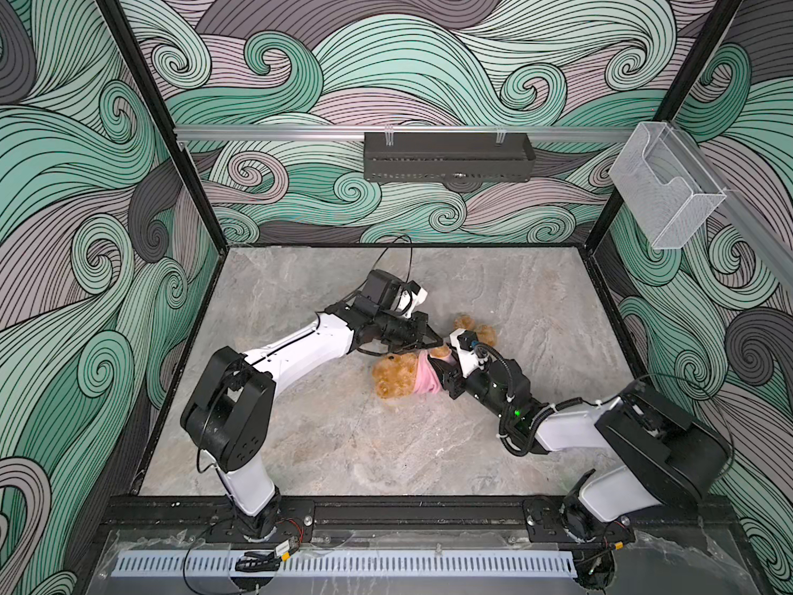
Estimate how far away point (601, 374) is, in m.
0.95
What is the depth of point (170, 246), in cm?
100.2
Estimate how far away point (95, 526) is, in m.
0.74
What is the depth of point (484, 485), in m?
0.79
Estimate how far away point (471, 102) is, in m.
0.93
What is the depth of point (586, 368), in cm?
96.5
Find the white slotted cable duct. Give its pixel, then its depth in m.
(558, 563), 0.708 m
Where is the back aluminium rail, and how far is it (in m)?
(182, 134), 0.963 m
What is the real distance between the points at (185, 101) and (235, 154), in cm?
16.2
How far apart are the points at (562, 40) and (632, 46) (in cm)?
15.0
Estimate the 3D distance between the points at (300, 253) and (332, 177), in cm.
26.8
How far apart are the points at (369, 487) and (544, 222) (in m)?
0.90
